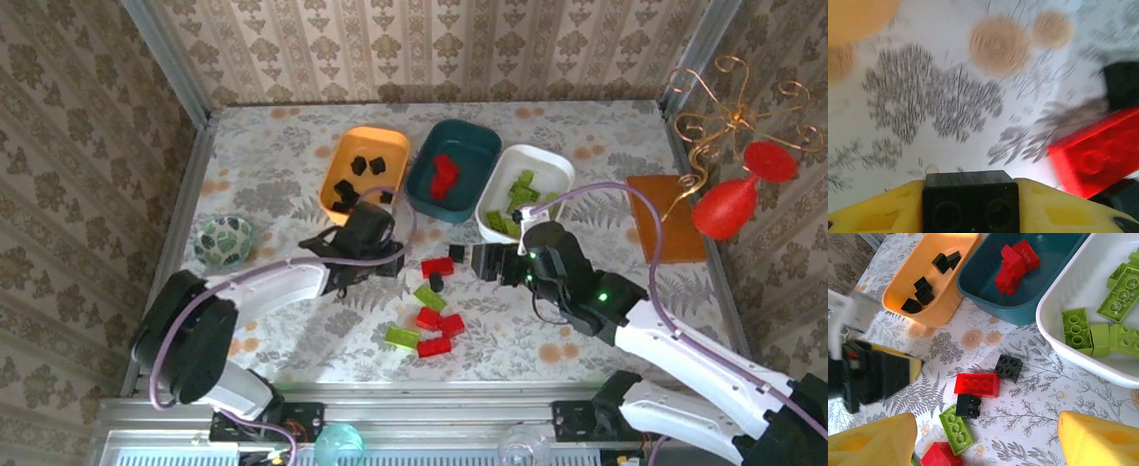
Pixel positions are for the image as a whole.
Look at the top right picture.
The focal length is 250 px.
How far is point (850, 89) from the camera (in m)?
0.146
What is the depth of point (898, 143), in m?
0.146
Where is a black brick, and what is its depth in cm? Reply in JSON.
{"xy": [971, 213], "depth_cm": 7.6}
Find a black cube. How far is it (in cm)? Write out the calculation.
Pixel: (1136, 83)
Opposite edges: (1131, 61), (1138, 106)
Size in the image = sqrt((1138 - 1131)^2 + (106 - 61)^2) = 46 px
True size ≈ 2.9 cm
Depth = focal length * true size / size in the image = 250 * 2.9 / 46 = 15.8 cm
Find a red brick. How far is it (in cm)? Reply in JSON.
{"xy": [1108, 152], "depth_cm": 14.5}
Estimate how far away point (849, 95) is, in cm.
14.5
